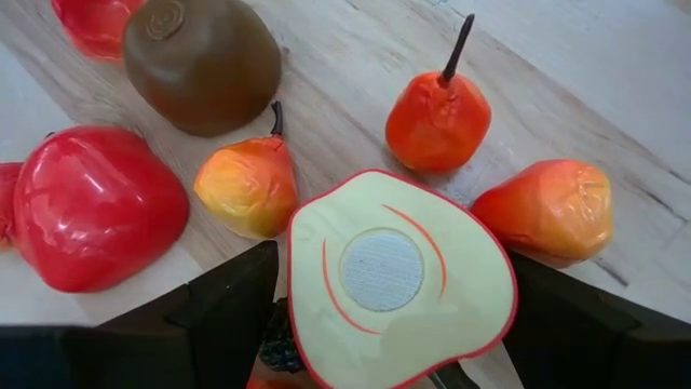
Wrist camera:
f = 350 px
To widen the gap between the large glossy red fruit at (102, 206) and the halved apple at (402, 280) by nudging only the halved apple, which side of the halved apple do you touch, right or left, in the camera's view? left
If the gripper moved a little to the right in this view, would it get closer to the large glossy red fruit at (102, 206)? no
